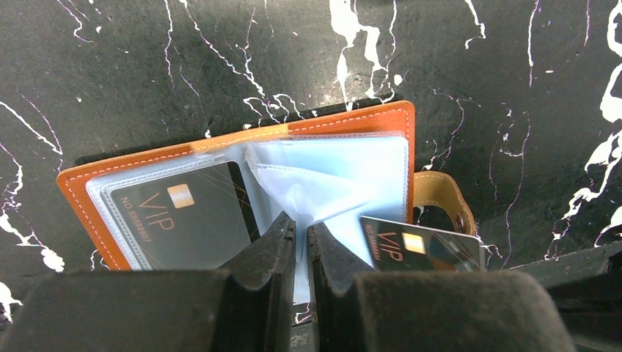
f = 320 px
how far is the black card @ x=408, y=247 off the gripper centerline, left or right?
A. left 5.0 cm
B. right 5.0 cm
B
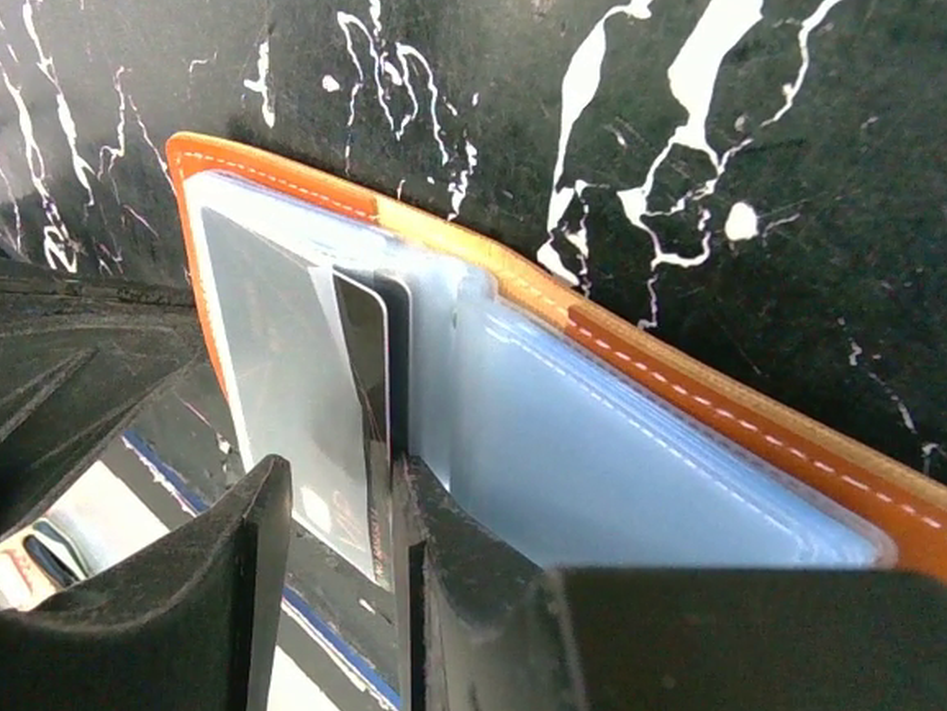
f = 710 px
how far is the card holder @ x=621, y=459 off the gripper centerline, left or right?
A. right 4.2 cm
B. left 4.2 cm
A
